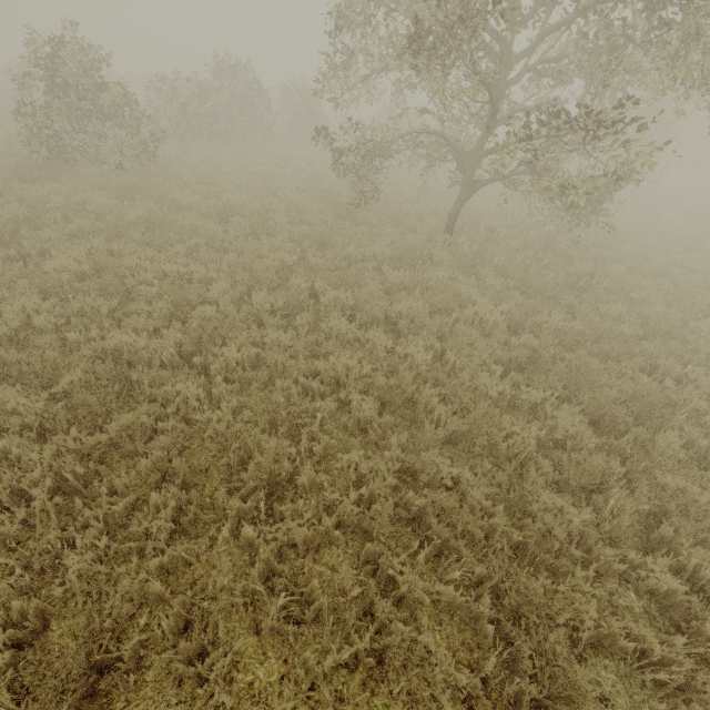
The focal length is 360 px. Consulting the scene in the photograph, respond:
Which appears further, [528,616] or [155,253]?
[155,253]

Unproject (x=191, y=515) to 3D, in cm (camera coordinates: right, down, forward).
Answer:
(-163, 160, 354)

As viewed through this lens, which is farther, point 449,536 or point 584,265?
point 584,265

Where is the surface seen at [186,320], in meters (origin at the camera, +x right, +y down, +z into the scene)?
(-2.85, -0.59, 6.02)

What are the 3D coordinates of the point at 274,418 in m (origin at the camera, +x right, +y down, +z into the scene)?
(-1.02, 0.81, 4.48)

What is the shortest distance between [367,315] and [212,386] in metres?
3.08

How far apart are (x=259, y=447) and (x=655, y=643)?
13.1ft

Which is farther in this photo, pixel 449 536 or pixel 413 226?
pixel 413 226

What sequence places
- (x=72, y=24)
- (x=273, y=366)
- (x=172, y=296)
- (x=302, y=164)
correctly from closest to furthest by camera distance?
1. (x=273, y=366)
2. (x=172, y=296)
3. (x=72, y=24)
4. (x=302, y=164)

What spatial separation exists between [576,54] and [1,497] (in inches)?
497

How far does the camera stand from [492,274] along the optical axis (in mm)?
8961

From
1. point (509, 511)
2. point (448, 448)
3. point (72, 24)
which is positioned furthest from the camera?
point (72, 24)

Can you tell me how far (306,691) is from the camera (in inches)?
109

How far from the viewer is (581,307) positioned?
8117mm

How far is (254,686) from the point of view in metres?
2.76

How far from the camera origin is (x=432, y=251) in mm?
9539

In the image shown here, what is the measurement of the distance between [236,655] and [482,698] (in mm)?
1962

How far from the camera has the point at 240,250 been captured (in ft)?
27.2

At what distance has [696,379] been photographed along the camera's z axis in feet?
21.6

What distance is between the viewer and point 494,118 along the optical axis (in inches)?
319

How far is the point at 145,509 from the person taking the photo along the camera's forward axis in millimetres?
3535

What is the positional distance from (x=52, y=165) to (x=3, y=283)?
24.7 ft

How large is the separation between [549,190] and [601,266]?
5.67m
